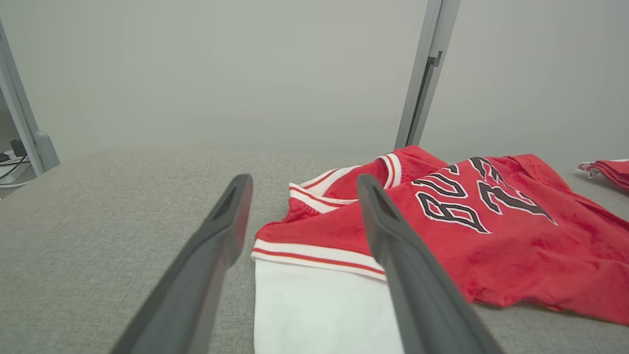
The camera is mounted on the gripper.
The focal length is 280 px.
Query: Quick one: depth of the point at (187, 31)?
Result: 58.7 cm.
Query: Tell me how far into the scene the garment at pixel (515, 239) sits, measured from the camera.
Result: 23.3 cm.
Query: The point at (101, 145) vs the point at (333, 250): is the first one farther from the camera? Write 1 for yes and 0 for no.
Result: 1
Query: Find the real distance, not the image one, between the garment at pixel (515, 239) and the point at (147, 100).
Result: 76.9 cm.
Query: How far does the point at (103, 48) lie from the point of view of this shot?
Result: 60.1 cm.
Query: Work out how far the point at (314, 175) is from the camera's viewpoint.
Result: 36.4 cm.
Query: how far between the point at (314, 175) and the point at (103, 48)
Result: 61.7 cm.
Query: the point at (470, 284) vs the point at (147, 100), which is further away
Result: The point at (147, 100).
